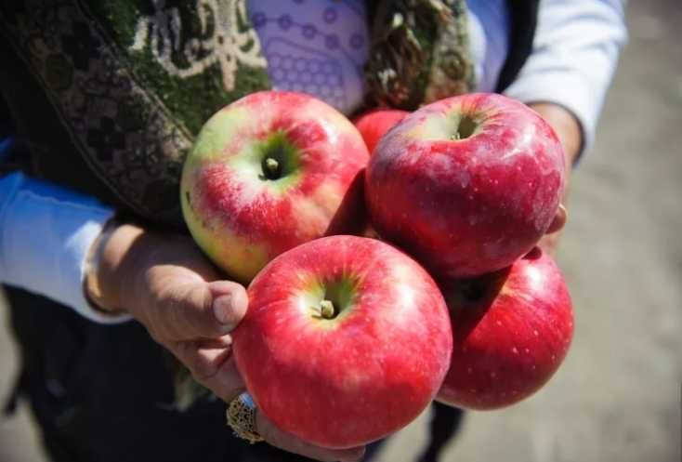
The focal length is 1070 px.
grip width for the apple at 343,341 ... 8.8 cm
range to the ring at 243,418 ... 50.0 cm
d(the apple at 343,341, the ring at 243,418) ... 9.3 cm
